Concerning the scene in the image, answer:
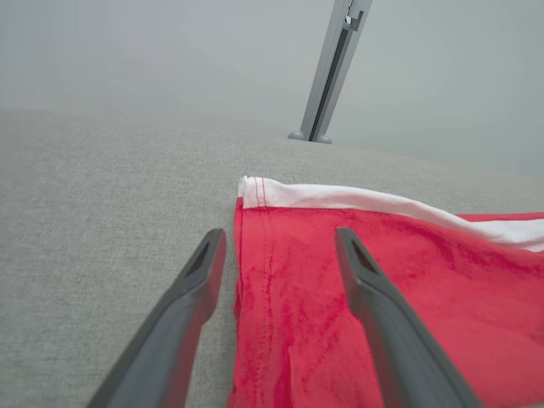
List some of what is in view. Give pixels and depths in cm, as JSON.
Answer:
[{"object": "garment", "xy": [435, 294], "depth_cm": 17.2}]

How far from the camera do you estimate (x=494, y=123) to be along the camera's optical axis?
2.337 feet

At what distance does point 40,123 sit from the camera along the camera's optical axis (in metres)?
0.294

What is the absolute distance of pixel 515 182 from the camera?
41.0 centimetres

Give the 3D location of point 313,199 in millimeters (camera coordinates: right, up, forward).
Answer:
(28, 3, 194)

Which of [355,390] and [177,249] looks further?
[177,249]

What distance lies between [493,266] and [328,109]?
0.555 meters

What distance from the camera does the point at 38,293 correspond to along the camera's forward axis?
14.4 centimetres

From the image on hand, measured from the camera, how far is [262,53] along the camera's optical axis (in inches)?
22.95

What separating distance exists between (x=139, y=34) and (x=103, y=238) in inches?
20.57

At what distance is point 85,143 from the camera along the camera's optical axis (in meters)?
0.269

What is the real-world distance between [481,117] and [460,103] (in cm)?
8.3

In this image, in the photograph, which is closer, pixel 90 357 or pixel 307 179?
pixel 90 357

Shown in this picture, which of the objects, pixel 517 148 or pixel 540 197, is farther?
pixel 517 148

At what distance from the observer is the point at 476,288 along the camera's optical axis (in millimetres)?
178

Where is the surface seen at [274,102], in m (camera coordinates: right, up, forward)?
(0.005, 0.232, 0.649)

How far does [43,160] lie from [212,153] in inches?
5.51

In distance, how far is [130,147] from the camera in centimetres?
27.6
